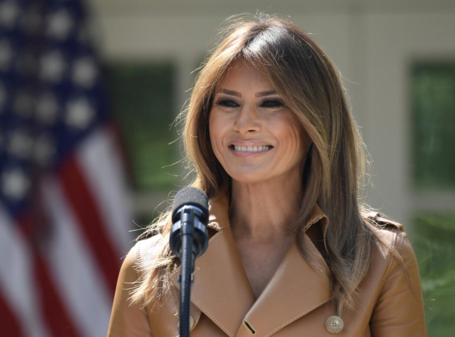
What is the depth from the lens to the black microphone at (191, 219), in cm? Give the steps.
Edge pixels: (183, 187), (180, 257)
Real size across the view ≈ 8.0 cm
Apparent size = √((183 − 180)² + (257 − 187)²) = 70 px
Focal length ≈ 5720 px
Depth = focal length × real size / apparent size = 5720 × 8.0 / 70 = 653.7 cm
